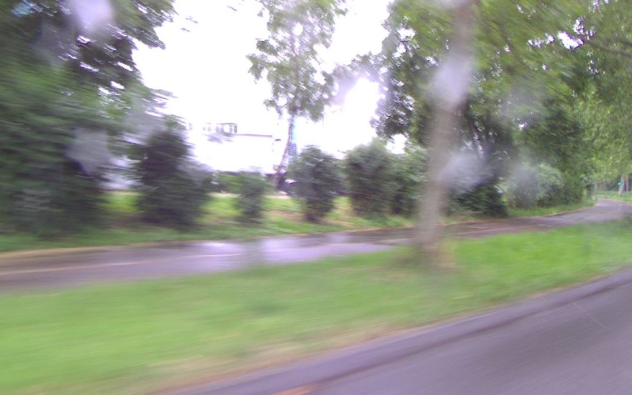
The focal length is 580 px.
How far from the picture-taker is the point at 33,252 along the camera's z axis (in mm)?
10387

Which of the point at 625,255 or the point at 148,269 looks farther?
the point at 625,255

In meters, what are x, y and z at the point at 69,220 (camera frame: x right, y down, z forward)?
(-5.19, 0.47, 11.84)

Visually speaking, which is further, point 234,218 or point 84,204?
point 234,218

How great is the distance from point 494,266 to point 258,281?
14.0 ft

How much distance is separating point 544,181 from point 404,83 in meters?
10.7

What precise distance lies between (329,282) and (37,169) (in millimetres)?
6474

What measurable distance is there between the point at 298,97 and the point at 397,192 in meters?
12.6

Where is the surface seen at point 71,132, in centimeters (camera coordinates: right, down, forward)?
(-500, -128, 1149)

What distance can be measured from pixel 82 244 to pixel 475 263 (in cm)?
771

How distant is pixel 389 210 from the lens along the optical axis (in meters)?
22.4

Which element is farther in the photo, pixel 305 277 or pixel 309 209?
pixel 309 209

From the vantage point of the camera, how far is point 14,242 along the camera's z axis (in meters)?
10.6

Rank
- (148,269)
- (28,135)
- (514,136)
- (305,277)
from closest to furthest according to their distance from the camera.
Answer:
(305,277) → (148,269) → (28,135) → (514,136)

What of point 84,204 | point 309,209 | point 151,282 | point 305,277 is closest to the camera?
point 151,282

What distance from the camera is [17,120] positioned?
11059 mm

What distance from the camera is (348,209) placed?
67.3ft

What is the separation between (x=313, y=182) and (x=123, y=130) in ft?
22.6

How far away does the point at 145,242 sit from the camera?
1254cm

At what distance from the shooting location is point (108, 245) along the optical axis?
1176 cm

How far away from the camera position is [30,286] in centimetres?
749

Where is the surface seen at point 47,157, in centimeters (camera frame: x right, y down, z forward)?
(-516, -73, 1076)

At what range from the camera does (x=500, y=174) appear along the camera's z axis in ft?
94.2
